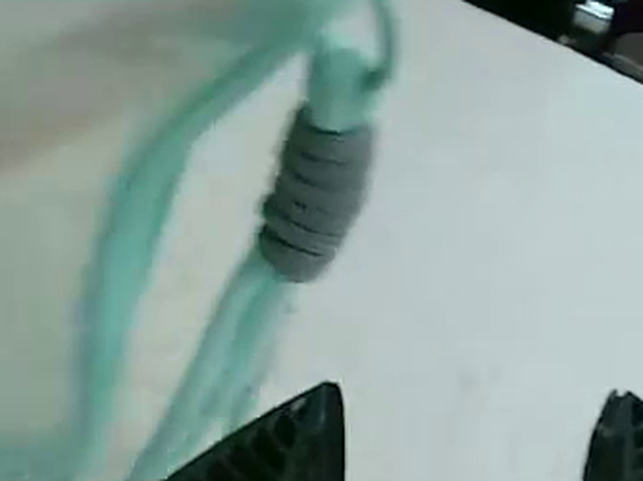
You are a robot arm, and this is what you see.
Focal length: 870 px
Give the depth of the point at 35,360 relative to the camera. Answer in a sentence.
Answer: The depth is 29.0 cm.
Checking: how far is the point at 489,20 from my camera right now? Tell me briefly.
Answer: Close to 47.6 cm.
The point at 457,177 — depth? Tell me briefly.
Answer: Looks like 39.1 cm.
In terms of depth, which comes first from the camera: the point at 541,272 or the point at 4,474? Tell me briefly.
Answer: The point at 4,474.
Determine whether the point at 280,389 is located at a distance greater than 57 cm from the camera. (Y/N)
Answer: N
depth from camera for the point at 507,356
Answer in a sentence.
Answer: It's about 33.6 cm away.
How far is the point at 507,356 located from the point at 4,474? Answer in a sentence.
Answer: That's roughly 18.2 cm.
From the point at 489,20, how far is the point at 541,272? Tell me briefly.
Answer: About 17.1 cm.
